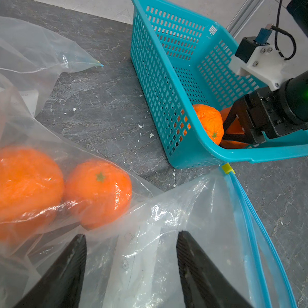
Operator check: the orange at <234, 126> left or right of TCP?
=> Right.
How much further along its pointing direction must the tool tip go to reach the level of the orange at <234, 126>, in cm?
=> 19 cm.
